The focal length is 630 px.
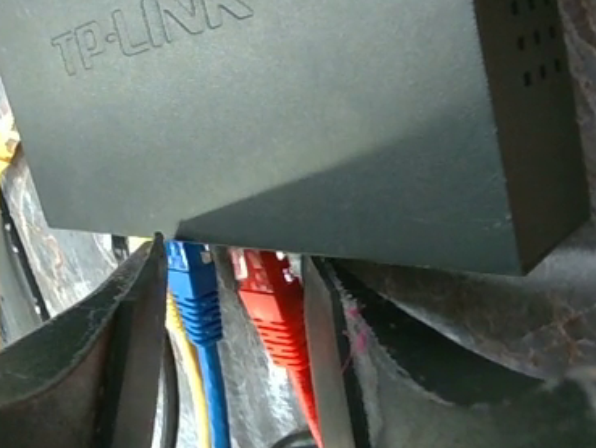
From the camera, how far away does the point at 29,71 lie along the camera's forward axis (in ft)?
0.56

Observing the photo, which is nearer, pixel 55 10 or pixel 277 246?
pixel 277 246

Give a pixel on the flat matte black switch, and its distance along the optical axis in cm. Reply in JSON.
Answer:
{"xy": [280, 26], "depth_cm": 10.3}

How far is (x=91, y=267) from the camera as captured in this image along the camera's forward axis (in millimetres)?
251

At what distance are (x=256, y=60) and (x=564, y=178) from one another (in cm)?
5.3

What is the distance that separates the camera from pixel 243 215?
0.418 feet

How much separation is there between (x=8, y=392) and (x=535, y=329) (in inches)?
3.62

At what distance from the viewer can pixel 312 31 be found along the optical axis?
3.89 inches

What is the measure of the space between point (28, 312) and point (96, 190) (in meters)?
0.19

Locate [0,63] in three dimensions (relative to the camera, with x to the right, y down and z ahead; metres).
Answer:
(-0.091, -0.049, 0.184)

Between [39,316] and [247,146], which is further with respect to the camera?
[39,316]

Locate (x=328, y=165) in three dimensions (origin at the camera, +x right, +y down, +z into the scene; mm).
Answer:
(5, -10, 107)

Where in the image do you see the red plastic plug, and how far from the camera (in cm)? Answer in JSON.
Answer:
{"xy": [273, 304], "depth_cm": 14.7}

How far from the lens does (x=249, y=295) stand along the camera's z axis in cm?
15.1

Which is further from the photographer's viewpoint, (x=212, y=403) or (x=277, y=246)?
(x=212, y=403)

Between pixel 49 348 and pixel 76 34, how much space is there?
0.300 feet

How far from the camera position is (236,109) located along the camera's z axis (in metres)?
0.12

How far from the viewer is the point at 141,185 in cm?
15.1

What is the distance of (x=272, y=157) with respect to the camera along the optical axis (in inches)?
4.55
